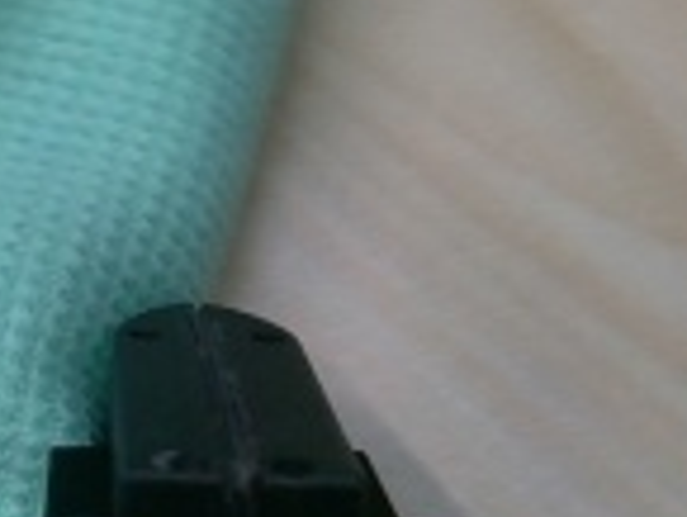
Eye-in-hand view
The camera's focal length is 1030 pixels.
Point [651, 73] — depth?
Options: 9.6 cm | 14.6 cm
14.6 cm
Point [244, 514] vs point [589, 467], which is nearer the lens?
Options: point [244, 514] | point [589, 467]
point [244, 514]
From this vantage point, how far off is point [116, 87]?
Options: 10.9 cm | 7.1 cm | 4.7 cm
10.9 cm
Please estimate how far point [589, 467] lies from point [11, 495].
Options: 6.5 cm | 39.1 cm | 11.8 cm | 21.5 cm
6.5 cm
Has point [191, 225] got more than 7 cm of space between it and the camera?
Options: No | Yes
Yes
